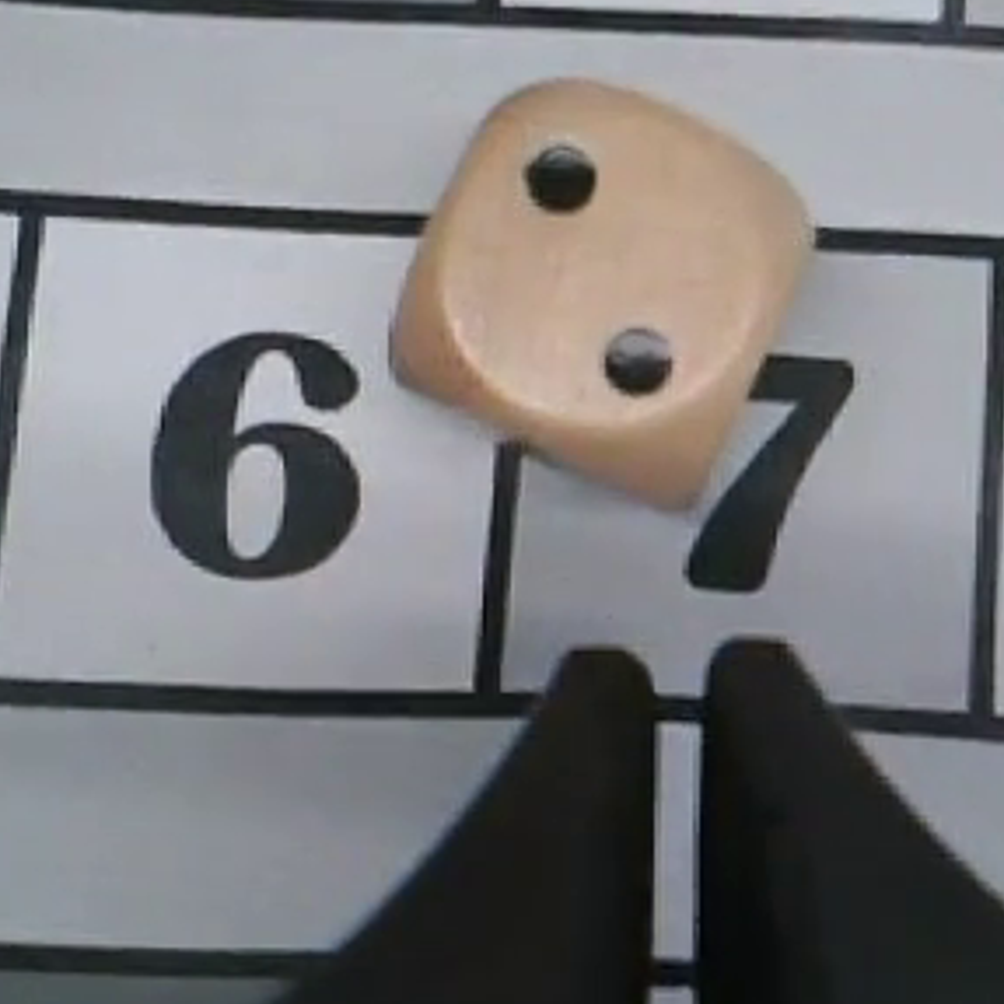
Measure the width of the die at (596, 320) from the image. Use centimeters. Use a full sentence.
The real width of the die at (596, 320) is roughly 2.9 cm.
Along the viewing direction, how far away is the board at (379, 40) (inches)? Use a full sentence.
The camera sees the board at (379, 40) at a depth of 6.6 in.
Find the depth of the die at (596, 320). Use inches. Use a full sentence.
The depth of the die at (596, 320) is 5.3 in.
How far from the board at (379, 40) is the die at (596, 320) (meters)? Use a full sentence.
The distance separating the die at (596, 320) and the board at (379, 40) is roughly 0.048 m.
